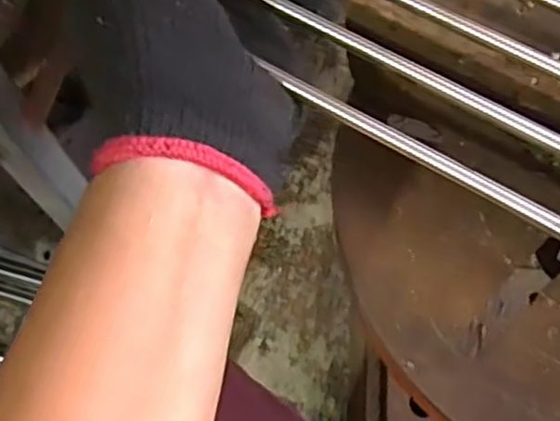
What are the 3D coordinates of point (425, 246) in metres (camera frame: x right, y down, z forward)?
(0.073, 0.018, 0.356)

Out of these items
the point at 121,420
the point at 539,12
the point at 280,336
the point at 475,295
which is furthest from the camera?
the point at 280,336

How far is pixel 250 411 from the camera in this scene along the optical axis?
37.5 centimetres

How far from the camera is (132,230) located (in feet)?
0.88

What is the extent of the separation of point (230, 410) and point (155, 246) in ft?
0.40

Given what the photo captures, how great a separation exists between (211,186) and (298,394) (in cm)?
65.9

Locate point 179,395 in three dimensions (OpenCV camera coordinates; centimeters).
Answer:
(-3.7, 6.9, 28.7)

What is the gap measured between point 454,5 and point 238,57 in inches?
4.22

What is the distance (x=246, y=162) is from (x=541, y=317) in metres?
0.16

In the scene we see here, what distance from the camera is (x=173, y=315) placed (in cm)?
28.0

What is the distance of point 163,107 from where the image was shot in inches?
10.41

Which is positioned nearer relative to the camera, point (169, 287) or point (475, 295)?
point (169, 287)

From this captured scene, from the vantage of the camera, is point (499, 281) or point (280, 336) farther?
point (280, 336)

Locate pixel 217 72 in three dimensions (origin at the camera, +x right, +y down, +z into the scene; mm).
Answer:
(-23, -53, 277)

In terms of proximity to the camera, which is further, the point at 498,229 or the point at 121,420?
the point at 498,229

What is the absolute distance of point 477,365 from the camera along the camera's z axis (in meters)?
0.34

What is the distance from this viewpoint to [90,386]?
26.8 centimetres

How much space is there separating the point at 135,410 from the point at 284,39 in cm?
16.2

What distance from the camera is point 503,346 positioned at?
33.7cm

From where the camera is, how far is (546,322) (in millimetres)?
337

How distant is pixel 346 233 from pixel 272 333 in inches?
22.64

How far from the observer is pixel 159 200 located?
0.27m

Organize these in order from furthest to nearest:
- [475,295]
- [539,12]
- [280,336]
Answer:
[280,336] > [475,295] > [539,12]
